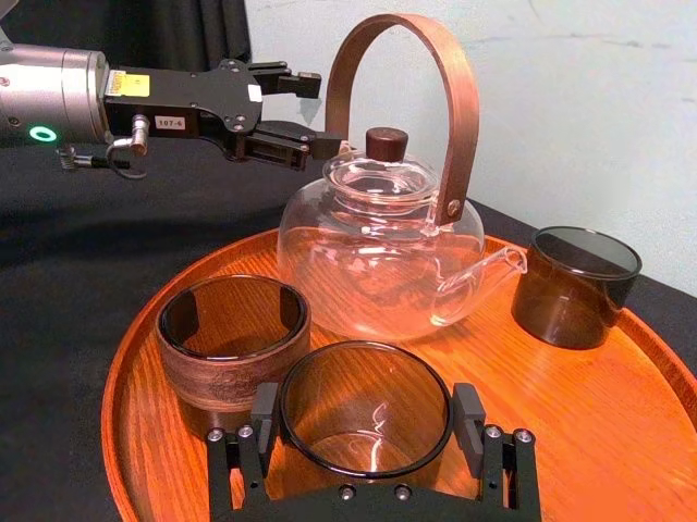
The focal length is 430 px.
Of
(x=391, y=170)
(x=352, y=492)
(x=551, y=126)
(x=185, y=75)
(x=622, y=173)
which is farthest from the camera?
(x=551, y=126)

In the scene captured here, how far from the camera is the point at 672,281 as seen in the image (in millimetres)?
376

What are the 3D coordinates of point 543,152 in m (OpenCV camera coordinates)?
(0.201, -0.120, 0.444)

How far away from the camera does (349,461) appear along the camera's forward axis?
0.192 m

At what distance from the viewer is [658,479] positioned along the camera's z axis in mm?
205

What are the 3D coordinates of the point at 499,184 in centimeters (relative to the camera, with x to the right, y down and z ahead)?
(17.3, -9.7, 49.8)

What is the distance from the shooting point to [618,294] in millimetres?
261

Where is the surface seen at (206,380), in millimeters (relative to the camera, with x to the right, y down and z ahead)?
(-61, 48, 182)

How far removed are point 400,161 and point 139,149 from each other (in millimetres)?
162

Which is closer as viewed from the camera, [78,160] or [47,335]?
[47,335]

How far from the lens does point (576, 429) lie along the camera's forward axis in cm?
22.9

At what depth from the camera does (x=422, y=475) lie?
154 mm

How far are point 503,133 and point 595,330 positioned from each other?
0.276 meters

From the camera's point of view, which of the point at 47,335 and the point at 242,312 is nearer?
the point at 242,312

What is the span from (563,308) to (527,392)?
0.206ft

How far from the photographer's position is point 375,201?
0.252m

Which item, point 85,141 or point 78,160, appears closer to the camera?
point 85,141

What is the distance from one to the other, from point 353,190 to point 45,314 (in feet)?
0.775

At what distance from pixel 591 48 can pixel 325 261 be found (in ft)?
1.074

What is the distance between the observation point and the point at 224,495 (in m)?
0.135

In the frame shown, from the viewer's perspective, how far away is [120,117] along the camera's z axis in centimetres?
27.7

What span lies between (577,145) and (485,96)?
0.123 m

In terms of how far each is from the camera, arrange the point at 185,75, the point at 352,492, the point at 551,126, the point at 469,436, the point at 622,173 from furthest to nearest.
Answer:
the point at 551,126 → the point at 622,173 → the point at 185,75 → the point at 469,436 → the point at 352,492
